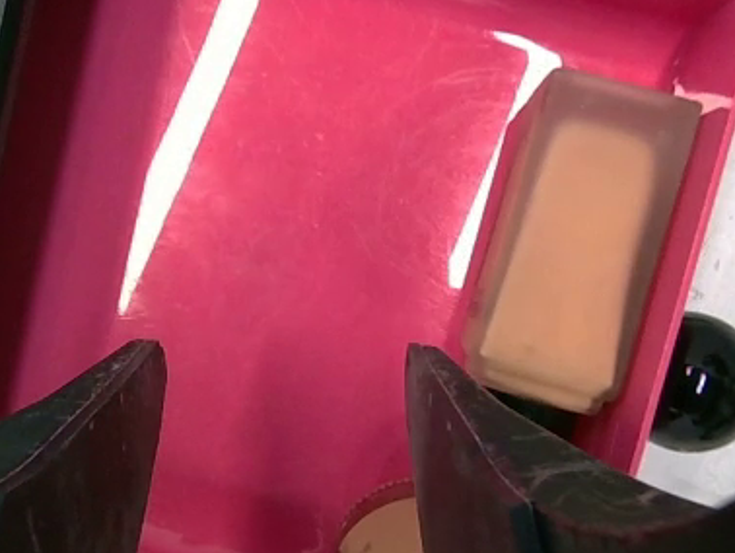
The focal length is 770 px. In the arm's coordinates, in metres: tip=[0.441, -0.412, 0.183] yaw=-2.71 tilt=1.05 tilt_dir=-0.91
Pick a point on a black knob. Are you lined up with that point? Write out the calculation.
Black knob: at (714, 386)
Spot straight below the gripper: (356, 363)
Gap right in the picture ≈ 0.080 m
Gap up in the picture ≈ -0.005 m
Picture right, in the arm's axes = (cos(yaw), sin(yaw)) = (cos(-2.71), sin(-2.71)) = (-0.908, -0.418)
Picture up, in the arm's axes = (-sin(yaw), cos(yaw)) = (0.418, -0.908)
Move = gap right × picture right + gap up × picture up = 0.080 × (-0.908, -0.418) + (-0.005) × (0.418, -0.908) = (-0.075, -0.029) m
Goal = tip + move = (0.441, -0.412) + (-0.075, -0.029) = (0.366, -0.441) m
Distance to move = √((-0.075)² + (-0.029)²) = 0.080 m
Lined up (within 0.02 m)? 0.080 ≥ 0.02, so no
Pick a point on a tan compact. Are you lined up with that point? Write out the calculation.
Tan compact: at (597, 147)
Spot straight below the gripper: (356, 363)
Gap right in the picture ≈ 0.059 m
Gap up in the picture ≈ 0.044 m
Picture right, in the arm's axes = (cos(yaw), sin(yaw)) = (cos(-2.71), sin(-2.71)) = (-0.908, -0.418)
Picture up, in the arm's axes = (-sin(yaw), cos(yaw)) = (0.418, -0.908)
Move = gap right × picture right + gap up × picture up = 0.059 × (-0.908, -0.418) + 0.044 × (0.418, -0.908) = (-0.035, -0.065) m
Goal = tip + move = (0.441, -0.412) + (-0.035, -0.065) = (0.406, -0.477) m
Distance to move = √((-0.035)² + (-0.065)²) = 0.074 m
Lined up (within 0.02 m)? 0.074 ≥ 0.02, so no
